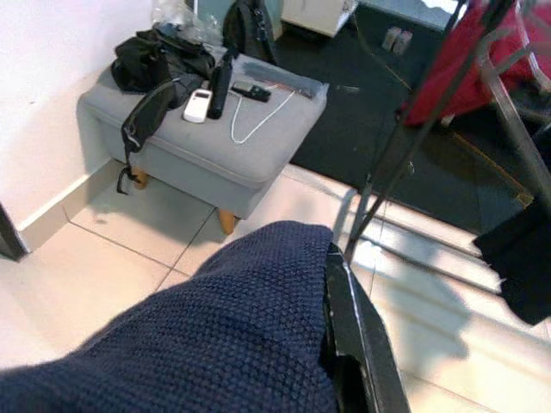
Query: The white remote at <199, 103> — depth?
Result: about 92.3 cm
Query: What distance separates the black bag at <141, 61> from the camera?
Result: about 87.4 cm
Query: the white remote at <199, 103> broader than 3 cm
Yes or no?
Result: yes
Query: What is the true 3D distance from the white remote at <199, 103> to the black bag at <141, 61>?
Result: about 16.8 cm
